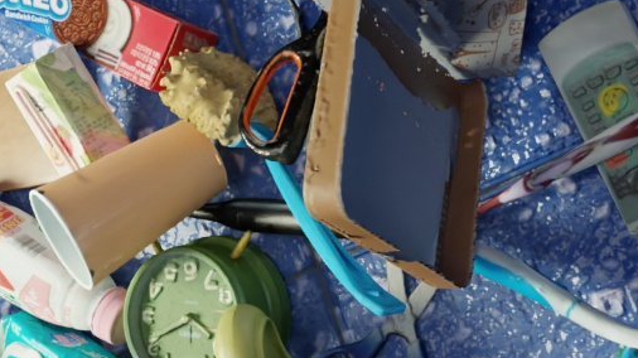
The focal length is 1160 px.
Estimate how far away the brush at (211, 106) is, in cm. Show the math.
Opposite edges: (170, 63), (404, 306)
Real size across the line of sight ≈ 22.1 cm
Apparent size = √((404 − 170)² + (306 − 63)²) = 337 px
Depth = focal length × real size / apparent size = 1160 × 22.1 / 337 = 76.1 cm
